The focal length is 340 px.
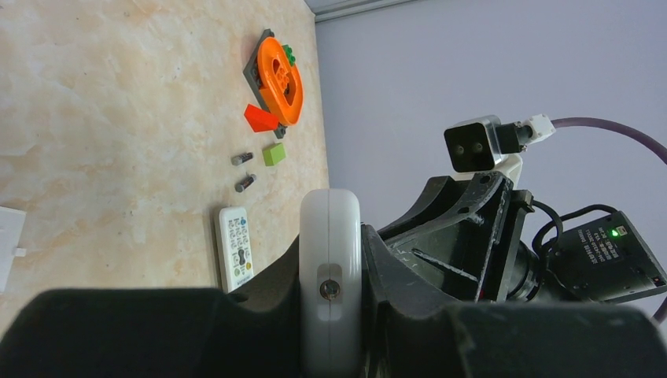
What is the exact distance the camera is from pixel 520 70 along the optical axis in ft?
2.50

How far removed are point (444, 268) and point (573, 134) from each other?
70.8 centimetres

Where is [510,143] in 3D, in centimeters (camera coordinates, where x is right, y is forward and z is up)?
(13.3, 26.3, 3.5)

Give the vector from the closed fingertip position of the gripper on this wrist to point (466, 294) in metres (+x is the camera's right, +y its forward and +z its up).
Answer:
(0.080, 0.063, -0.047)

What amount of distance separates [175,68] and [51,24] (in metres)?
0.12

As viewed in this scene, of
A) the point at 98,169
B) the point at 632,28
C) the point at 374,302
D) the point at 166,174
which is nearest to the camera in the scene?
the point at 374,302

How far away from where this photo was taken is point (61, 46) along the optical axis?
0.24m

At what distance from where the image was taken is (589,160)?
72.8 cm

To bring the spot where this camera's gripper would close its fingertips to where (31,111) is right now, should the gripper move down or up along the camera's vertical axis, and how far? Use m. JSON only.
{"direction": "up", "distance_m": 0.069}

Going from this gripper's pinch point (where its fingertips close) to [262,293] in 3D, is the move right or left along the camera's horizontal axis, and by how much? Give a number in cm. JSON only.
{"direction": "left", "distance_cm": 1.8}

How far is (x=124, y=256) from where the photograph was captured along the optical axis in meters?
0.27

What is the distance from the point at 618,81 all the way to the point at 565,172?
0.707 feet

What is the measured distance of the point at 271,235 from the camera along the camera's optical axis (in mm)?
517

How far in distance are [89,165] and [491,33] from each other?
82.5 cm

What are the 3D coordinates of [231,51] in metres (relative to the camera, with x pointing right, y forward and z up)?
(-0.144, 0.452, 0.184)

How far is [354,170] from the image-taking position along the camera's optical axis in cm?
86.7

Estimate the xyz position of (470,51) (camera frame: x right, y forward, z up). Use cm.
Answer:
(30.7, 78.9, 32.1)

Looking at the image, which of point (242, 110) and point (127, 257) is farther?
point (242, 110)

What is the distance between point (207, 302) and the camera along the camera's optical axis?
0.109ft

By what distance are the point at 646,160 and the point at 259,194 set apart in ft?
2.58

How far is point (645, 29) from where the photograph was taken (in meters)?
0.70

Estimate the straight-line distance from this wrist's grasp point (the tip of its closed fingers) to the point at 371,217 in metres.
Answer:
0.72

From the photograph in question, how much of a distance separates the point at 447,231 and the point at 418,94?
2.188ft

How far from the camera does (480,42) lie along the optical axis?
783 millimetres

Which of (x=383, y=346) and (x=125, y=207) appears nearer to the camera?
(x=383, y=346)

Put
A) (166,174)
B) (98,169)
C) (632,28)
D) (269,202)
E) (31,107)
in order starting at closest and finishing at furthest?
(31,107) < (98,169) < (166,174) < (269,202) < (632,28)

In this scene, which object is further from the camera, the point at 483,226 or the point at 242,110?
the point at 242,110
